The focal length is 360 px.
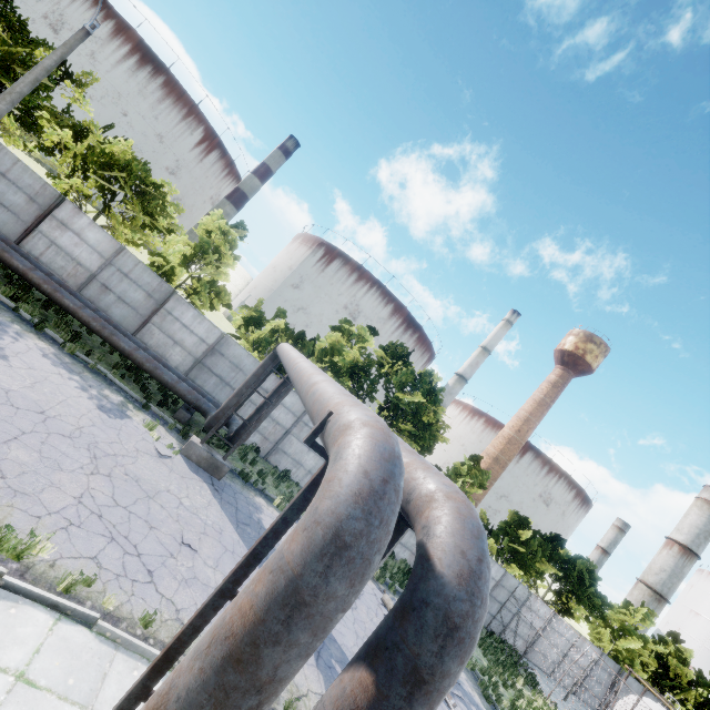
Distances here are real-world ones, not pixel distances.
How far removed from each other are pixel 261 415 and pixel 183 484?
3.40 meters

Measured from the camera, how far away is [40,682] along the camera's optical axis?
457 centimetres

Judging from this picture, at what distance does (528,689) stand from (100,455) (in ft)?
80.7

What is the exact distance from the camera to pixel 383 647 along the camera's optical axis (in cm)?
245

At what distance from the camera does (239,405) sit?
13.4m

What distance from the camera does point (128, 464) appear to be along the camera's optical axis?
9.76 meters

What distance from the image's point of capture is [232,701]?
1.96 metres

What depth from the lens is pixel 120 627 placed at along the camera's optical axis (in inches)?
233

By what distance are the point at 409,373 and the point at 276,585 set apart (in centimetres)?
1962

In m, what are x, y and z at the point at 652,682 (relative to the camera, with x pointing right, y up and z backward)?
(25.41, -27.96, -30.28)

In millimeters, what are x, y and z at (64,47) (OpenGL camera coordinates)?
(-9034, 9586, -11055)

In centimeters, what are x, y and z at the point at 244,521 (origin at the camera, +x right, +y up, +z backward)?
(-368, -556, -1182)

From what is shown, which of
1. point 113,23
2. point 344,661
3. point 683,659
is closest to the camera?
point 344,661

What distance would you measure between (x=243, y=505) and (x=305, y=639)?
1195cm

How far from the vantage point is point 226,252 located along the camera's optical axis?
66.3 ft

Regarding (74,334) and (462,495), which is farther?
(74,334)

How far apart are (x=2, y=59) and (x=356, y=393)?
2191 cm

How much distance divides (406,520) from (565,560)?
35324mm

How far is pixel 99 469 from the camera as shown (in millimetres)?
8719

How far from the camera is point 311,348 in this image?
834 inches

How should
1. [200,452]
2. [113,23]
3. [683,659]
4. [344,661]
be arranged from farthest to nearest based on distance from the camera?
[113,23] → [683,659] → [200,452] → [344,661]

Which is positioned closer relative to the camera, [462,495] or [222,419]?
[462,495]

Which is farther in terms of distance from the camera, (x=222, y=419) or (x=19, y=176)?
(x=19, y=176)
